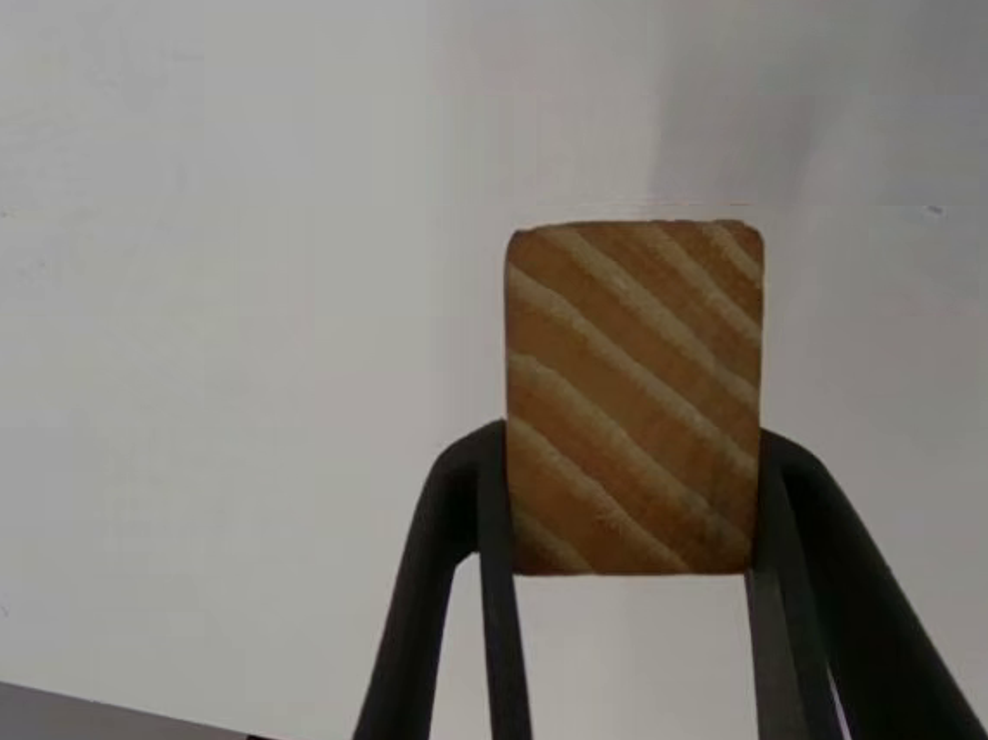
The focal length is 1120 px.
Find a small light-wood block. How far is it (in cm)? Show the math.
Location: (632, 395)
Endpoints: (634, 222), (634, 574)
Size in pixels = 574 - 222 = 352 px
Actual size: about 3.5 cm
Depth = focal length * actual size / size in pixels = 1120 * 3.5 / 352 = 11.1 cm
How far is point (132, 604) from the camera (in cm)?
33.9
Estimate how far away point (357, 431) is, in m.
0.256
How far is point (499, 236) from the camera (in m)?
0.205
